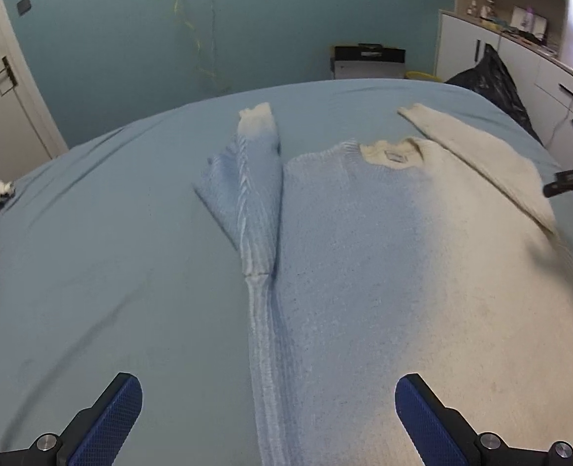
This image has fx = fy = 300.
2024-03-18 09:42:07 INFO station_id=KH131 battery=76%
How much distance separates the camera from the point at (121, 324)? Give it in centimeters. Reply in plain English.

Close to 35.4 cm.

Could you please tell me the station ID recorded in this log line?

KH131

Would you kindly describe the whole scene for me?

A pale, long-sleeved knitted garment is spread out on a wide surface covered in blue-grey fabric, with one sleeve folded back on itself. Two dark gripper fingertips show at the bottom of the view, and another dark tip is just visible at the right edge. Behind are a blue-green wall, a white door on the left, and white cabinets with a dark plastic bag on the right.

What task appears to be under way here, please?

Folding or spreading out a garment

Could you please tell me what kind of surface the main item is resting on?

It is lying on a broad, bed-like surface covered with plain blue-grey fabric.

Distance of the knitted sweater located at (403, 300) from the lens? Give it in centimeters. Reply in plain English.

About 34.7 cm from the camera.

What's the z-distance of the bed sheet located at (92, 290) from the camera? Give it in centimeters. Reply in plain English.

Around 39.7 cm.

